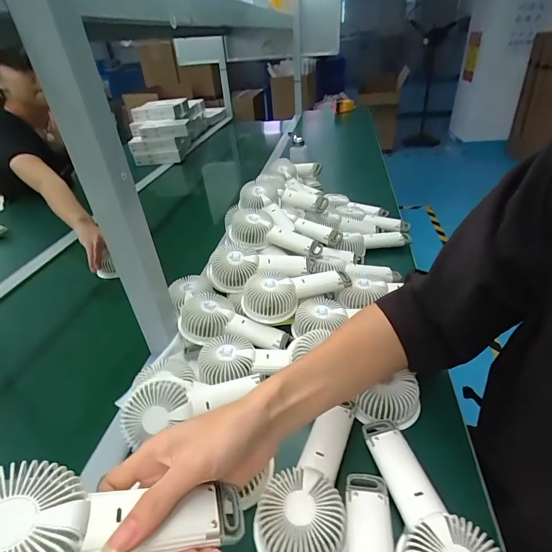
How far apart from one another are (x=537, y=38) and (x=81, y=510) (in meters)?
3.002

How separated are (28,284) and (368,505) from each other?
77.8cm

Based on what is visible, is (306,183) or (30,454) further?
(306,183)

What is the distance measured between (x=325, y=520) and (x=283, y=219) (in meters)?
0.510

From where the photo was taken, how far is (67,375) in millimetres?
732

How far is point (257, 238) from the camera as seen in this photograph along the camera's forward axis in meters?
0.642

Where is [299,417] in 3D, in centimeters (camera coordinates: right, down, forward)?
(2.1, 12.9, 30.8)

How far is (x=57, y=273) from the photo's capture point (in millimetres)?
777

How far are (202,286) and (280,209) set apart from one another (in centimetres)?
23.4

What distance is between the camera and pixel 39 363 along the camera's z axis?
0.695 metres

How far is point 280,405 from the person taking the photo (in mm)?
291

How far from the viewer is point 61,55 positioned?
1.003 ft

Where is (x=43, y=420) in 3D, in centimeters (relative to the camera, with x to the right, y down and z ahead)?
(-48.1, 29.9, 70.2)

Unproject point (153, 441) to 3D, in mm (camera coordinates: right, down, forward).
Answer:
(-92, 125, 255)

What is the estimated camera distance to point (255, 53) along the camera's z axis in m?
1.604

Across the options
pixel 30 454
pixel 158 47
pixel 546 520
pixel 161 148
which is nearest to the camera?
pixel 546 520

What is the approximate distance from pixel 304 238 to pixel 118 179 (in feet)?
1.136

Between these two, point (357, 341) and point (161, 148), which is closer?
point (357, 341)

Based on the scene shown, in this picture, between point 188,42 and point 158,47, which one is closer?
point 188,42

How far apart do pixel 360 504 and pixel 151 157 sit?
137.4cm

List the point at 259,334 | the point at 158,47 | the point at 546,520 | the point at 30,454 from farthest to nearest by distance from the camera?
the point at 158,47
the point at 30,454
the point at 259,334
the point at 546,520

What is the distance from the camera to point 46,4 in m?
0.284

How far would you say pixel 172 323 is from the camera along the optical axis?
0.518 m
